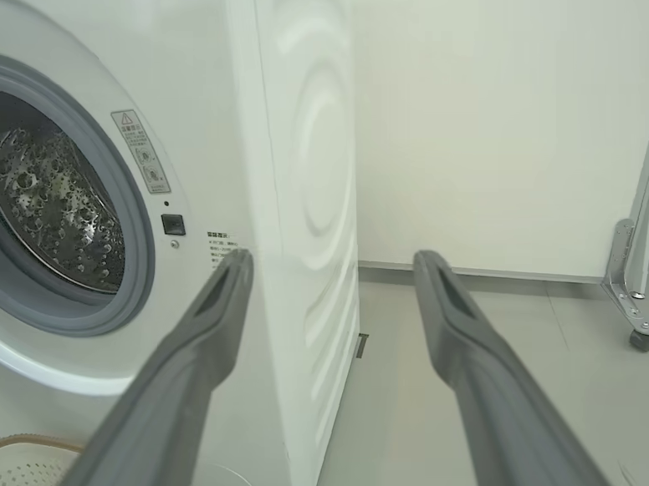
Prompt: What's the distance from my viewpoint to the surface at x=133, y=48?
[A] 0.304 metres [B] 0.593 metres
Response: [A]

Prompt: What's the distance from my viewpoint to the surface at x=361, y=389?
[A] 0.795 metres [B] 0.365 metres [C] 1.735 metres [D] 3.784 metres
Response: [A]

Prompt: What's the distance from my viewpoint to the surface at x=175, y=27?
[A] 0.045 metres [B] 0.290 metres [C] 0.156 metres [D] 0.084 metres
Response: [B]

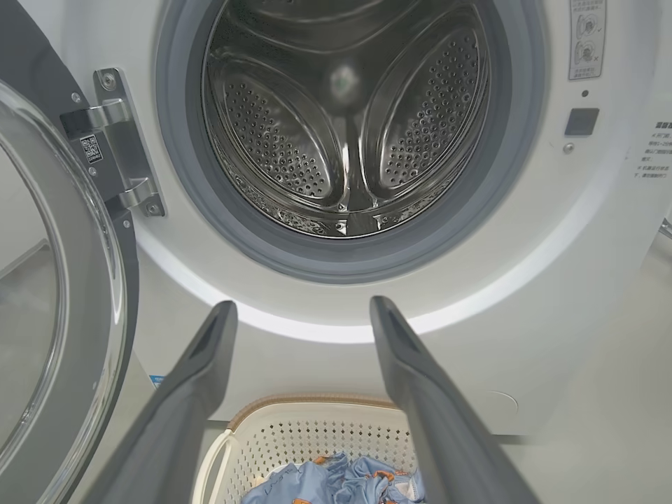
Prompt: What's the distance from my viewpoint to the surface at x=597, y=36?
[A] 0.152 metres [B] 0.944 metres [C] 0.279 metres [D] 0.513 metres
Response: [C]

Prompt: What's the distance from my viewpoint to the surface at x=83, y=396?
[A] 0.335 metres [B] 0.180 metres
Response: [B]

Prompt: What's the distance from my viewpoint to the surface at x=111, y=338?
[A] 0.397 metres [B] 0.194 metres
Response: [B]

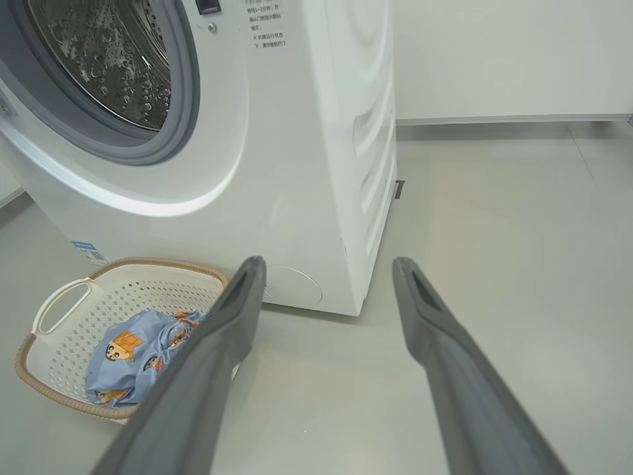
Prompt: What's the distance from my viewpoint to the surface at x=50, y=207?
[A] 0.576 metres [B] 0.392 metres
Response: [A]

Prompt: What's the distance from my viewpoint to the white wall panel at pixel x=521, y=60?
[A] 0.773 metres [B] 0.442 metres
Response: [A]

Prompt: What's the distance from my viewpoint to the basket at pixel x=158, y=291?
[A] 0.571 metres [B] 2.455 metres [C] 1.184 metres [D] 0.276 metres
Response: [A]

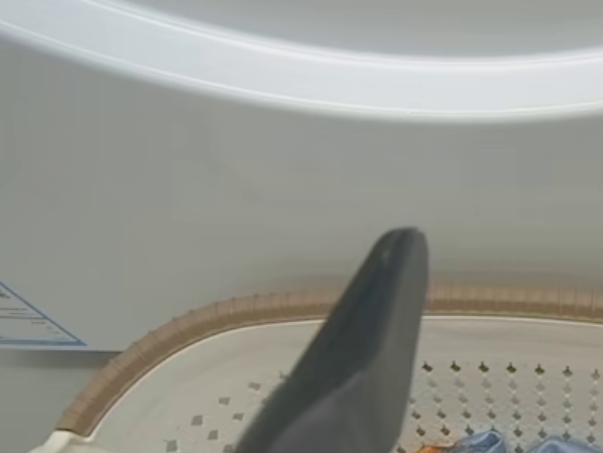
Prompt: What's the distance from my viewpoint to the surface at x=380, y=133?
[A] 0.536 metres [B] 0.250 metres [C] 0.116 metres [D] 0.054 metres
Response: [B]

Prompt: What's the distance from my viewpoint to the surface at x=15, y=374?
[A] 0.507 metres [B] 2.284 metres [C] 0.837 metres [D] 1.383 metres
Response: [A]

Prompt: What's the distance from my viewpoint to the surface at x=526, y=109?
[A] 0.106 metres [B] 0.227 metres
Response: [B]

